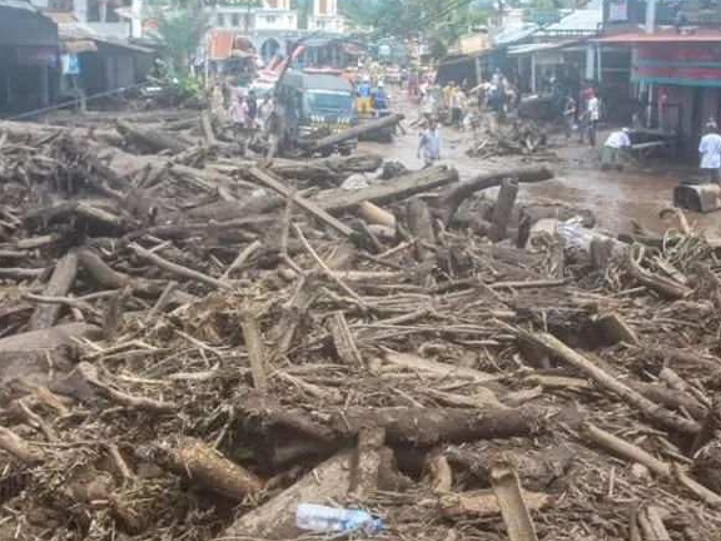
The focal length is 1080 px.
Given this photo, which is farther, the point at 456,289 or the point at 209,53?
the point at 209,53

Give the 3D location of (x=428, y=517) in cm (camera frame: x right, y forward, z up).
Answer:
(36, 568, -130)

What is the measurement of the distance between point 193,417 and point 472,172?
24.0 metres

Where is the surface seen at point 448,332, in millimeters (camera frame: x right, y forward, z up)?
(737, 9013, -517)

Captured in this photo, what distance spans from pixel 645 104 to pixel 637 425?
31.6m

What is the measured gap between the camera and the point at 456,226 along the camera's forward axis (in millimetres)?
14774

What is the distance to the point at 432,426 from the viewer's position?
21.4 ft

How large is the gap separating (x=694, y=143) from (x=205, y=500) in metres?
28.8

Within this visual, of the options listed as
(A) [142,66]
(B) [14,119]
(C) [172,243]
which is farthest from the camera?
(A) [142,66]

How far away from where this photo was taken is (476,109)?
1886 inches

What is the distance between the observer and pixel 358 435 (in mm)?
6398

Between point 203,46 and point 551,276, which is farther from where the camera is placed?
point 203,46

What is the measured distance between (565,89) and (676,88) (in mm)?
10200

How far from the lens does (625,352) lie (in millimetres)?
8435

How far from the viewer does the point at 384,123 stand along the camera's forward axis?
92.9 ft

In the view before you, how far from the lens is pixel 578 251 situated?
11.7 meters

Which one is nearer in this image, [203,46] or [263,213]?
[263,213]

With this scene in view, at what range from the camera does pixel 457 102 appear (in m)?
48.2

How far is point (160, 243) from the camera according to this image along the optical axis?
13271mm

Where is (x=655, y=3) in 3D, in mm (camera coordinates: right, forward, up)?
(9970, 36273, 9039)

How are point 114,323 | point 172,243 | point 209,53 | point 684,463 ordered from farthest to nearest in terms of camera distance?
point 209,53 → point 172,243 → point 114,323 → point 684,463

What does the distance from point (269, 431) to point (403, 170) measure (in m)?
12.9

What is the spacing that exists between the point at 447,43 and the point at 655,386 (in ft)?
203
